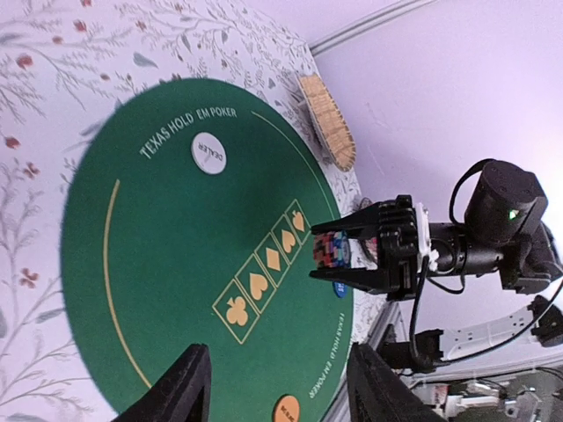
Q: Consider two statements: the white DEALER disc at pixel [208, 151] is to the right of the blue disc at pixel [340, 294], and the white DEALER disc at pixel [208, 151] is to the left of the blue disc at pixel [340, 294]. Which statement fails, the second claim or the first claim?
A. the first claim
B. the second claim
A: A
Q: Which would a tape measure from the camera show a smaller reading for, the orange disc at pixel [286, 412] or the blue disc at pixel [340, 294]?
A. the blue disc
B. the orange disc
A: B
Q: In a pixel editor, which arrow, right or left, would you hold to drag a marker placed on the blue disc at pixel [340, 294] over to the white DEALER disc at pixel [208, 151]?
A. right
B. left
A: B
